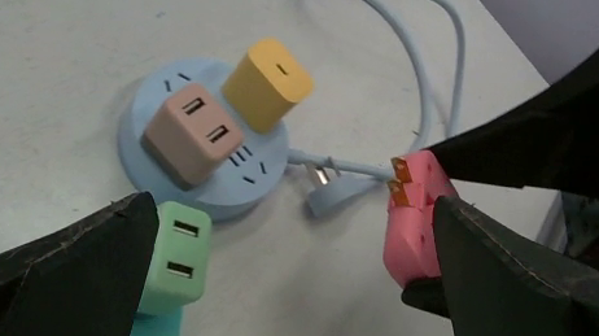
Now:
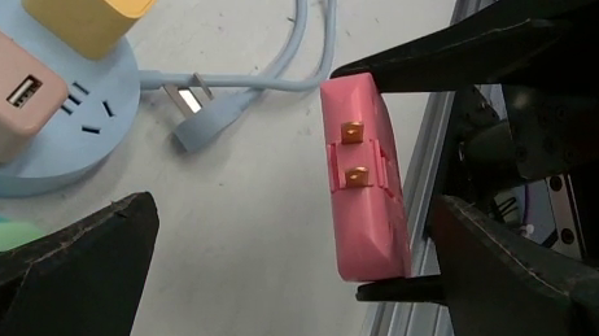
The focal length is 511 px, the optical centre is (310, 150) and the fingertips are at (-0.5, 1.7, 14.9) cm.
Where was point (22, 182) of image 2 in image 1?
[197, 203]
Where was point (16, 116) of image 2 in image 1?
[209, 147]
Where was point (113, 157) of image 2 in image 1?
[259, 209]
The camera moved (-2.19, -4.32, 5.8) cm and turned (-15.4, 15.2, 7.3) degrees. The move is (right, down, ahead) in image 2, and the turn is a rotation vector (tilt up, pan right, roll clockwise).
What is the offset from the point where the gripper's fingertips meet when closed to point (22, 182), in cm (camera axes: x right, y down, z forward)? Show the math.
Match in image 1: (197, 203)
Lens distortion: small
Without the rotation = (197, 203) rotated by (15.4, -15.2, -7.3) degrees = (40, 88)
Disparity in y = 88 − 182 = -94 px
Pixels from centre = 88 − 150 = -62 px
Depth = (focal length × move down − pixels from centre × move ahead) ÷ disparity = (511 × (-4.32) − (-62) × 5.8) ÷ (-94) = (-2207.52 − (-359.6)) ÷ (-94) = -1847.92 ÷ (-94) = 19.7 cm
Right of the camera = (x − centre x) × depth ÷ focal length = (22 − 310) × 19.7 ÷ 511 = -11.1 cm
Down from the camera = (y − centre y) × depth ÷ focal length = (182 − 150) × 19.7 ÷ 511 = 1.2 cm
Offset = (right, down, depth) − fingertips = (-11.1, 1.2, 19.7) − (-0.5, 1.7, 14.9) = (-10.6, -0.5, 4.8) cm
Between the fingers? no
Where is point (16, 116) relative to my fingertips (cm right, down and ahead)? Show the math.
Match in image 1: (209, 147)
Lens distortion: small
Without the rotation = (209, 147) rotated by (15.4, -15.2, -7.3) degrees = (40, 23)
Disparity in y = 23 − 116 = -93 px
Pixels from centre = 23 − 150 = -127 px
Depth = (focal length × move down − pixels from centre × move ahead) ÷ disparity = (511 × (-4.32) − (-127) × 5.8) ÷ (-93) = (-2207.52 − (-736.6)) ÷ (-93) = -1470.92 ÷ (-93) = 15.8 cm
Right of the camera = (x − centre x) × depth ÷ focal length = (16 − 310) × 15.8 ÷ 511 = -9.1 cm
Down from the camera = (y − centre y) × depth ÷ focal length = (116 − 150) × 15.8 ÷ 511 = -1.1 cm
Offset = (right, down, depth) − fingertips = (-9.1, -1.1, 15.8) − (-0.5, 1.7, 14.9) = (-8.6, -2.8, 0.9) cm
Between the fingers? no
